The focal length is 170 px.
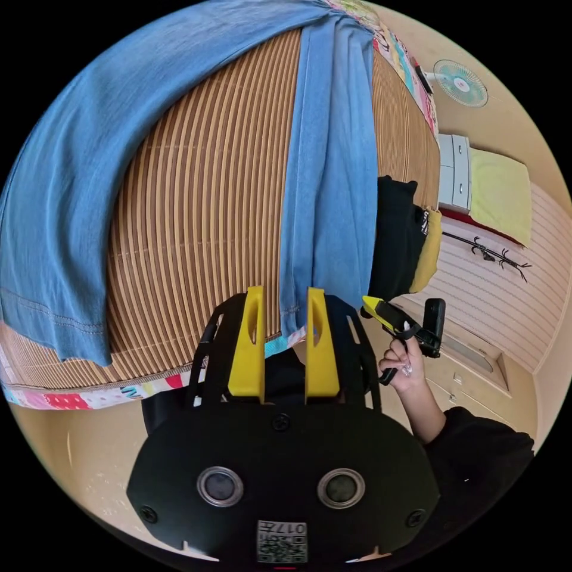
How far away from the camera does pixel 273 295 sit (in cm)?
23.6

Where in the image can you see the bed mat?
(203,208)

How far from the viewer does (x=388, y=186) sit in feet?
0.936

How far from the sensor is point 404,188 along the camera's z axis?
0.281m
